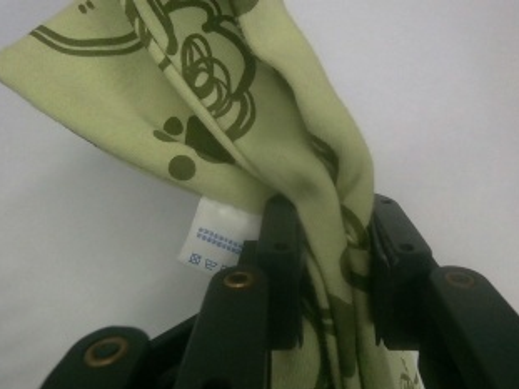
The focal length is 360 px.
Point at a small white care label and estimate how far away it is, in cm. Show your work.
Location: (226, 226)
Edge pixels: (208, 271), (233, 207)
Size in pixels = √((233 - 208)² + (271 - 207)²) = 69 px
Real size ≈ 2.3 cm
Depth = focal length · real size / size in pixels = 360 · 2.3 / 69 = 12.0 cm
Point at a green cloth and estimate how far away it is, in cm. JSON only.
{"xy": [184, 80], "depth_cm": 9.2}
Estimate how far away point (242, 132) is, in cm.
9.7
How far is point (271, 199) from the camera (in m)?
0.10
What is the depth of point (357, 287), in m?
0.09
